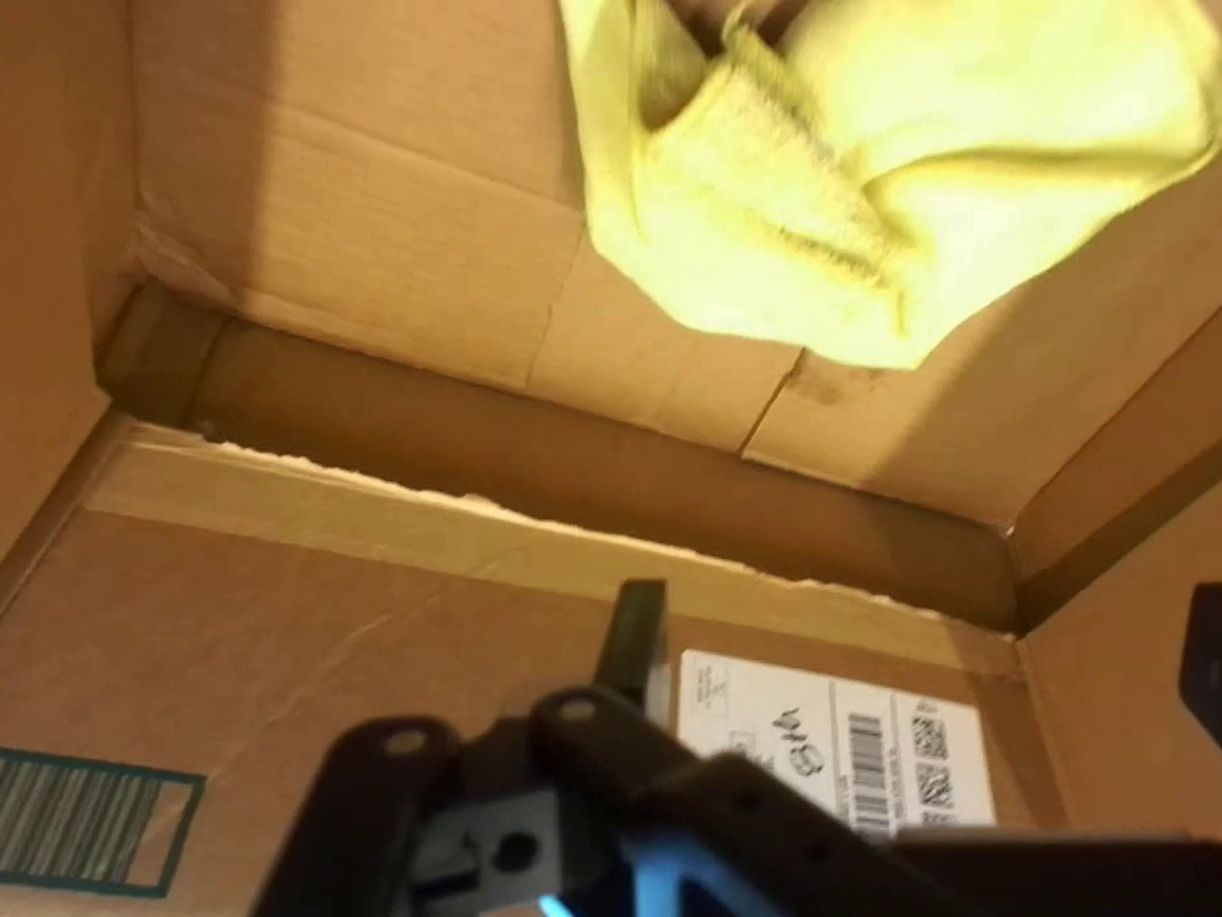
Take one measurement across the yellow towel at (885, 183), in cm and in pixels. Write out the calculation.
Real span ≈ 20.2 cm
Edges: (585, 183), (1169, 183)
Span in pixels = 1169 - 585 = 584 px
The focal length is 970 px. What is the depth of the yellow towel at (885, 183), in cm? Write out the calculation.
Depth = focal length * real span / span in pixels = 970 * 20.2 / 584 = 33.6 cm
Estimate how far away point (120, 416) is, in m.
0.360
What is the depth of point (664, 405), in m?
0.478
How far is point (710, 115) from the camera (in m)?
0.289
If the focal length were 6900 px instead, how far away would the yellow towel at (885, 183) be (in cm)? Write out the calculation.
Depth = focal length * real span / span in pixels = 6900 * 20.2 / 584 = 238.7 cm
